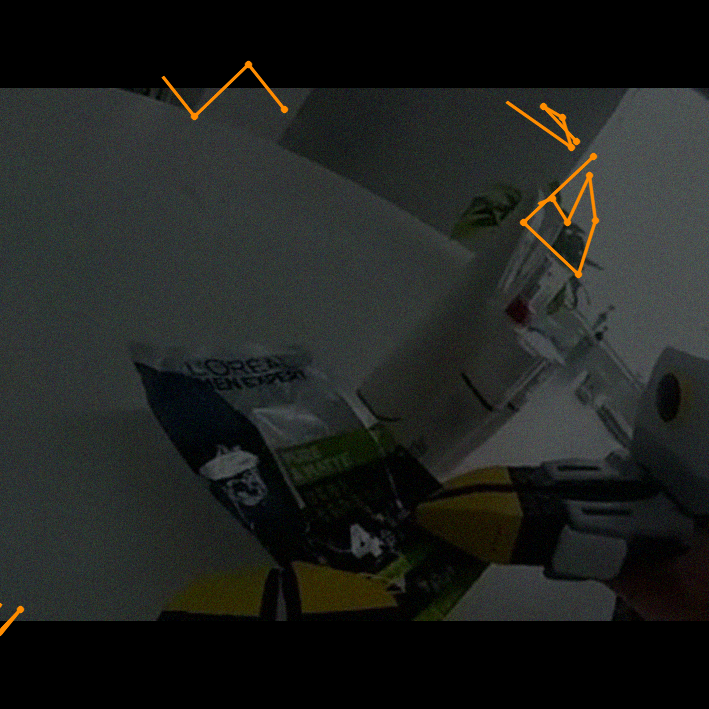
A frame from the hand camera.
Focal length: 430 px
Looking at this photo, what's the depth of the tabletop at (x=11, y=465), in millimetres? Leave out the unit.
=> 117
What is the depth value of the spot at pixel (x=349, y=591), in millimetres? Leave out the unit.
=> 91
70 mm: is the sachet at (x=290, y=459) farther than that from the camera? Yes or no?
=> Yes
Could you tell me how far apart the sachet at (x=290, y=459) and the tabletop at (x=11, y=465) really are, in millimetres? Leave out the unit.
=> 108
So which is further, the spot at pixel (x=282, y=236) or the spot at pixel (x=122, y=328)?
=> spot at pixel (x=282, y=236)
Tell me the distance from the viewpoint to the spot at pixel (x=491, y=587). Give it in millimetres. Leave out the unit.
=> 245
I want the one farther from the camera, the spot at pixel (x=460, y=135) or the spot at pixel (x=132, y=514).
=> spot at pixel (x=460, y=135)
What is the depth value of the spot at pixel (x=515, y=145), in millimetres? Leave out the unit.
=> 2356
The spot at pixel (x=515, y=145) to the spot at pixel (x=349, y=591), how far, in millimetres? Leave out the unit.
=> 2850
